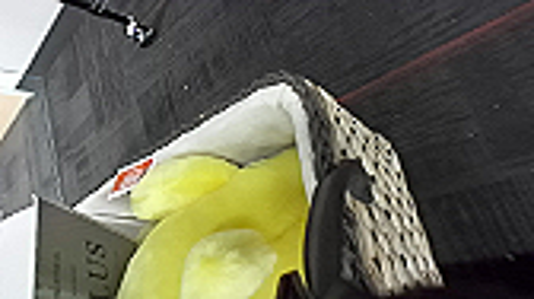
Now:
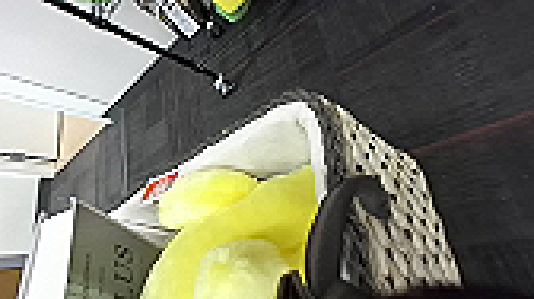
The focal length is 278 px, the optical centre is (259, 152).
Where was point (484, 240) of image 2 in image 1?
[446, 189]
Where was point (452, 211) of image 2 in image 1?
[409, 158]
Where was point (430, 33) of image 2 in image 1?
out of view
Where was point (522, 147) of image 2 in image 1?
[492, 67]
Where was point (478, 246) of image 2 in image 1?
[439, 198]
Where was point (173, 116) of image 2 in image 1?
[93, 79]
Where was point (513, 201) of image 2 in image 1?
[480, 139]
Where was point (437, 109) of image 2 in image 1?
[387, 30]
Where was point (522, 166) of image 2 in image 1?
[492, 92]
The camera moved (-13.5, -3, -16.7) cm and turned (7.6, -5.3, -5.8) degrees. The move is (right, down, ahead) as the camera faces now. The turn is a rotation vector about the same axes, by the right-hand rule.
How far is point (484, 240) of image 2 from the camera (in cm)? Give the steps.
Match in image 1: (446, 189)
Lens distortion: small
With the camera's turn undone = (446, 189) rotated by (-7.6, 5.3, 5.8) degrees = (486, 254)
Disparity in y = 254 - 240 = 14 px
Pixels from centre = 254 - 152 = 102 px
Depth = (focal length * move down - pixels from centre * move ahead) / disparity = (278 * (-3) - 102 * (-16.7)) / 14 = (-834 - (-1703.4)) / 14 = 869.4 / 14 = 62.1 cm
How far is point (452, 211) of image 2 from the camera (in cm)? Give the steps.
Match in image 1: (409, 158)
Lens distortion: small
With the camera's turn undone = (409, 158) rotated by (-7.6, 5.3, 5.8) degrees = (443, 214)
Disparity in x = 443 - 452 = -9 px, too small to triangulate
Estimated depth: about 66.2 cm
